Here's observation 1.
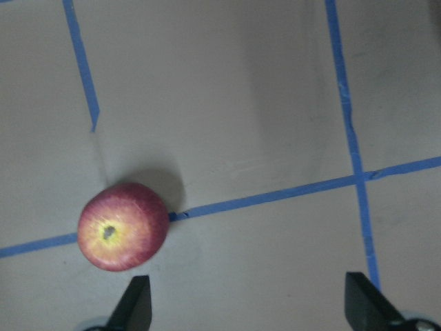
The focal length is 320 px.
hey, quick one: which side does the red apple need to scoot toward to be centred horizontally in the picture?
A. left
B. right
B
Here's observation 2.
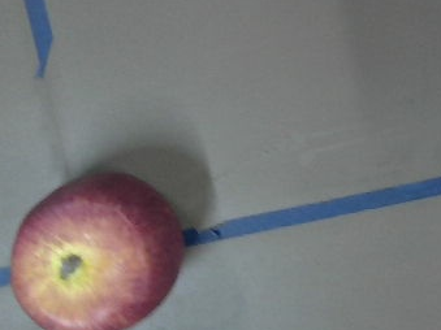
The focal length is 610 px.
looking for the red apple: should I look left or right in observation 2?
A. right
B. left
B
